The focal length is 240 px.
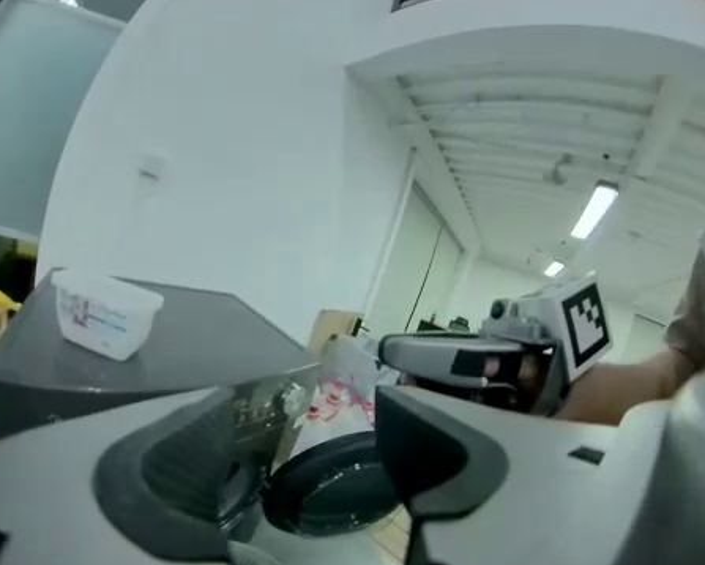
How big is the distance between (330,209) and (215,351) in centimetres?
135.1

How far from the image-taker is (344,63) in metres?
1.254

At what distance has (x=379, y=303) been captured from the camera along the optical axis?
2813 millimetres

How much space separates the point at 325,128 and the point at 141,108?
3.397ft

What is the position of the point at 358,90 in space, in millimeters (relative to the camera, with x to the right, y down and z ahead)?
(100, -1355, 1428)

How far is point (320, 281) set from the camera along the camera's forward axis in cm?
172.6

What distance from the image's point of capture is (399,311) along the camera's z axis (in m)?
3.399

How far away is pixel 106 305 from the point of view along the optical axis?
207mm

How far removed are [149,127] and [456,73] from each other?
76.97 inches

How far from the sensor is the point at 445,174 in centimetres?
275.6

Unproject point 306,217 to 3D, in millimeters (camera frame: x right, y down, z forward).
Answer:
(-278, -412, 1433)

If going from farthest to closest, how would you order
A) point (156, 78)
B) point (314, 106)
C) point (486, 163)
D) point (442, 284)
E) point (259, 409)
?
1. point (442, 284)
2. point (486, 163)
3. point (314, 106)
4. point (156, 78)
5. point (259, 409)

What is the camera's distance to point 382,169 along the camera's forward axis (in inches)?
75.13

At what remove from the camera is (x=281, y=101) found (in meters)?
1.039

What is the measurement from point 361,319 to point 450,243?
2947 millimetres

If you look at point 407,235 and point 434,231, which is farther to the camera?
point 434,231

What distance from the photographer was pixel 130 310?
0.731ft

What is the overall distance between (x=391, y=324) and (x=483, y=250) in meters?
3.328

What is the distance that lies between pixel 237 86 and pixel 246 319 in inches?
43.07

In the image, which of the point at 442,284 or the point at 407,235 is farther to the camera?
the point at 442,284

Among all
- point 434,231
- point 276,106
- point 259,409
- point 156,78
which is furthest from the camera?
point 434,231

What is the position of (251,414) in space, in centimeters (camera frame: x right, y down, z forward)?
(-17.0, 23.8, 36.6)

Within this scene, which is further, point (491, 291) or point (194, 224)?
point (491, 291)
